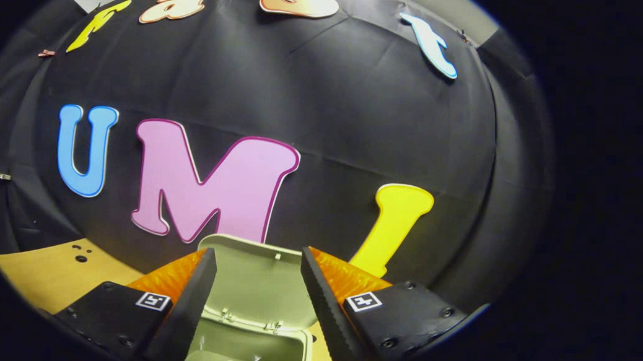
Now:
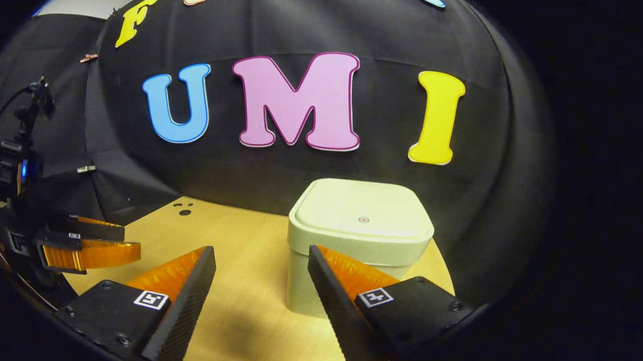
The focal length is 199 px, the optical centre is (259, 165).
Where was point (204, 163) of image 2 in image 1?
[98, 222]
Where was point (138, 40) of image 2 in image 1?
[82, 51]
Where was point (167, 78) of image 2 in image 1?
[79, 112]
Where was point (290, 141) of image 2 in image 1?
[185, 239]
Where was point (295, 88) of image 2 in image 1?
[201, 179]
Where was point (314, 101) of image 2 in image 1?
[222, 204]
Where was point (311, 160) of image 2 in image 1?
hidden
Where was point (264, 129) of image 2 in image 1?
[158, 217]
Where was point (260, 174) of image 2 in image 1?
[150, 256]
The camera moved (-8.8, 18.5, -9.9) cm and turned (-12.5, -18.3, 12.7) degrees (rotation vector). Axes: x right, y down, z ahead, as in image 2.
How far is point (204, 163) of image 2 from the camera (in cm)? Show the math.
Same point in image 1: (98, 222)
Lens distortion: too large to triangulate
Depth: about 72.8 cm
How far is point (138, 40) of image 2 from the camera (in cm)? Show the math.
Same point in image 1: (82, 51)
Lens distortion: too large to triangulate
Depth: about 54.6 cm
